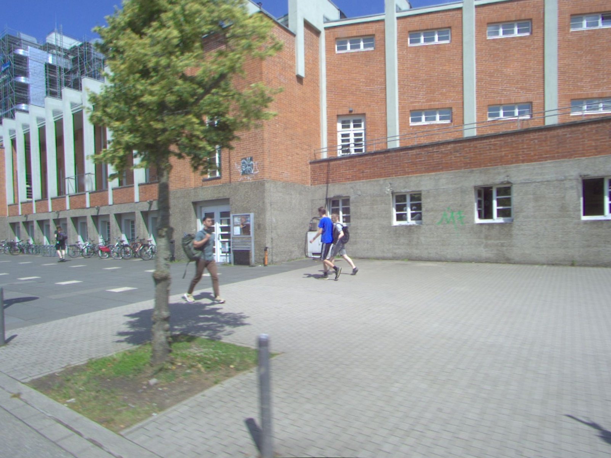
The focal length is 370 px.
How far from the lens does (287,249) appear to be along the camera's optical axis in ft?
48.8

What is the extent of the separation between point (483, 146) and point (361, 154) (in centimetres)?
450

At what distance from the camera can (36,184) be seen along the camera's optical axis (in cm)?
3112

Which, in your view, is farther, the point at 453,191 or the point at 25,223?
the point at 25,223

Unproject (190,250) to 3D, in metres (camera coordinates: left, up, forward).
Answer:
(2.23, -0.41, 7.39)

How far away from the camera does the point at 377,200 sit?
47.4ft

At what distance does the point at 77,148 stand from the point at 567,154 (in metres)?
34.7

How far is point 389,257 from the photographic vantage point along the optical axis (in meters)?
14.2

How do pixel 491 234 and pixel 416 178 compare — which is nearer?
pixel 491 234

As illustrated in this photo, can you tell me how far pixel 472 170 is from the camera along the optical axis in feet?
40.7

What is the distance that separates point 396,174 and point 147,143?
36.9 feet

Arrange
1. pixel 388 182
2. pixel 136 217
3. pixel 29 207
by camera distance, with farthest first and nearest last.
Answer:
pixel 29 207, pixel 136 217, pixel 388 182

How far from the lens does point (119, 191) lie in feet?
78.0

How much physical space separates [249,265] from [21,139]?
100 ft

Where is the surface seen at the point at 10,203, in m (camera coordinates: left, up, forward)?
(26.27, 2.21, 34.43)

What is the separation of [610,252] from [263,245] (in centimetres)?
1081

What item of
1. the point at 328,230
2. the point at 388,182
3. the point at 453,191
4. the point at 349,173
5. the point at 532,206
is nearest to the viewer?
the point at 328,230

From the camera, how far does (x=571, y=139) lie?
1081 cm

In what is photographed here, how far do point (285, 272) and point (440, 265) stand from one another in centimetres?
499

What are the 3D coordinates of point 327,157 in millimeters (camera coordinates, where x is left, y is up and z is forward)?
(-998, 3115, 17123)

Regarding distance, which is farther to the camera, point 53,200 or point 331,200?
point 53,200

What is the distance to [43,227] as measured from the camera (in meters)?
31.4

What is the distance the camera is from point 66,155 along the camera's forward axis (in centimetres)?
2778
